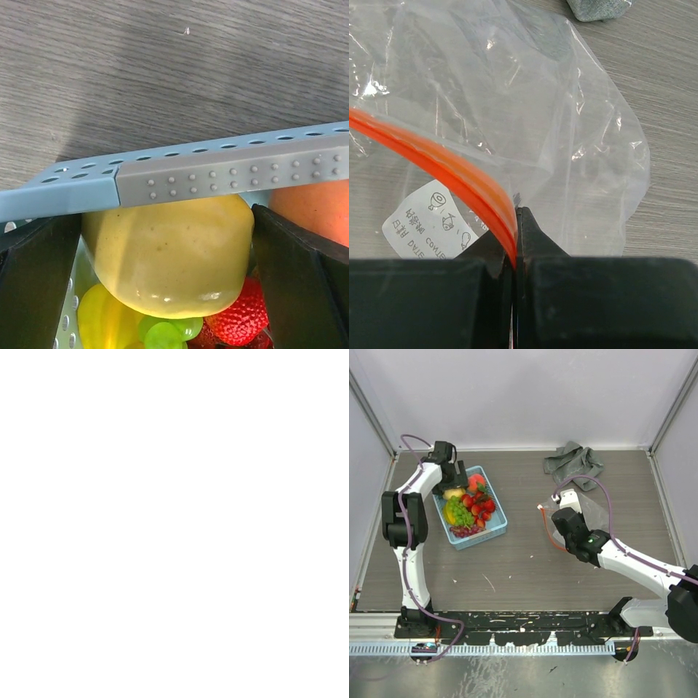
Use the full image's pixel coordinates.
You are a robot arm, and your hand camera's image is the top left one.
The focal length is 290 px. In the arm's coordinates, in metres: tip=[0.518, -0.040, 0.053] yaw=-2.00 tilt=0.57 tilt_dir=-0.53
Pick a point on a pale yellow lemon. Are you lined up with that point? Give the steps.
Pale yellow lemon: pixel (169, 247)
Where the gripper would land: (165, 208)
Error right in the picture: about 0.000 m
Error up in the picture: about 0.001 m
Picture right, in the arm's axes = (cos(yaw), sin(yaw)) = (cos(-2.00), sin(-2.00)) = (-0.416, -0.909)
Picture up, in the arm's axes = (-sin(yaw), cos(yaw)) = (0.909, -0.416)
Move = error right * picture right + error up * picture up = 0.000 * (-0.416, -0.909) + 0.001 * (0.909, -0.416) = (0.001, 0.000) m
New position = tip + move = (0.518, -0.040) + (0.001, 0.000) = (0.519, -0.040) m
Distance to move = sqrt(0.001^2 + 0.000^2) = 0.001 m
Lined up (within 0.02 m)? 0.001 < 0.02, so yes
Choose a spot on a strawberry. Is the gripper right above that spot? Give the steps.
Strawberry: pixel (241, 318)
Where the gripper would land: (165, 208)
Error right in the picture: about 0.039 m
Error up in the picture: about -0.051 m
Picture right, in the arm's axes = (cos(yaw), sin(yaw)) = (cos(-2.00), sin(-2.00)) = (-0.416, -0.909)
Picture up, in the arm's axes = (-sin(yaw), cos(yaw)) = (0.909, -0.416)
Move = error right * picture right + error up * picture up = 0.039 * (-0.416, -0.909) + (-0.051) * (0.909, -0.416) = (-0.063, -0.014) m
New position = tip + move = (0.518, -0.040) + (-0.063, -0.014) = (0.455, -0.054) m
Distance to move = sqrt((-0.063)^2 + (-0.014)^2) = 0.065 m
Lined up (within 0.02 m)? 0.065 >= 0.02, so no
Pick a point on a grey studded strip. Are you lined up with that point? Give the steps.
Grey studded strip: pixel (241, 175)
Where the gripper would land: (165, 208)
Error right in the picture: about 0.020 m
Error up in the picture: about 0.036 m
Picture right, in the arm's axes = (cos(yaw), sin(yaw)) = (cos(-2.00), sin(-2.00)) = (-0.416, -0.909)
Picture up, in the arm's axes = (-sin(yaw), cos(yaw)) = (0.909, -0.416)
Move = error right * picture right + error up * picture up = 0.020 * (-0.416, -0.909) + 0.036 * (0.909, -0.416) = (0.024, -0.033) m
New position = tip + move = (0.518, -0.040) + (0.024, -0.033) = (0.542, -0.073) m
Distance to move = sqrt(0.024^2 + (-0.033)^2) = 0.041 m
Lined up (within 0.02 m)? 0.041 >= 0.02, so no
